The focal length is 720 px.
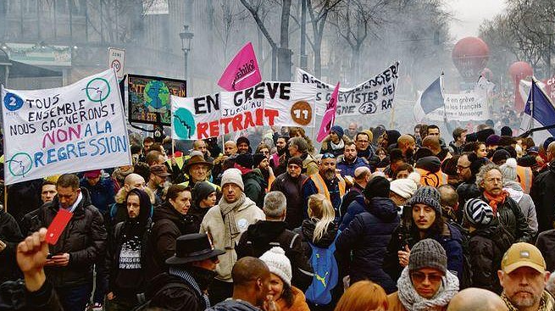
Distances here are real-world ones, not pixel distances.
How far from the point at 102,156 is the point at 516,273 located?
4467 millimetres

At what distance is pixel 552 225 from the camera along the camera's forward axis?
7.84 m

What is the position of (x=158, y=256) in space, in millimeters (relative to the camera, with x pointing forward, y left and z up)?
(5773, 945, -803)

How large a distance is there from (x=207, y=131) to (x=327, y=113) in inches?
84.6

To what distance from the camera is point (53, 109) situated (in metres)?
7.08

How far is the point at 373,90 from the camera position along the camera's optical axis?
14.5 meters

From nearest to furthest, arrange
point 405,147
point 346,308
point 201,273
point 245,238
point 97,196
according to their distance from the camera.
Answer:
point 346,308, point 201,273, point 245,238, point 97,196, point 405,147

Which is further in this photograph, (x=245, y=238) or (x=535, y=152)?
(x=535, y=152)

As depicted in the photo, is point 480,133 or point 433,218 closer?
point 433,218

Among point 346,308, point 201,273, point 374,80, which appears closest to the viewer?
point 346,308

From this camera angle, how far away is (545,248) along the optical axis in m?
6.14

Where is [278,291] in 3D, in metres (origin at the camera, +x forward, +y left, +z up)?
(4.45, -0.01, -0.84)

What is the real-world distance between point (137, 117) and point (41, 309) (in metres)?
9.15

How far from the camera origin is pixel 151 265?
5816 millimetres

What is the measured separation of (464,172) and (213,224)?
11.0 feet

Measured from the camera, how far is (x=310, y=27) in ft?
260

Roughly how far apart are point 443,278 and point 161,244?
95.6 inches

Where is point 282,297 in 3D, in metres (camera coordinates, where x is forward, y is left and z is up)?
(4.50, -0.03, -0.89)

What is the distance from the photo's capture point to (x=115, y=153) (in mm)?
7124

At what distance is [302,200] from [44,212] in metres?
3.09

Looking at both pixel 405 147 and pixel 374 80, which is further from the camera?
pixel 374 80

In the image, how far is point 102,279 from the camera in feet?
27.0

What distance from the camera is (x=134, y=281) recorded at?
585 cm
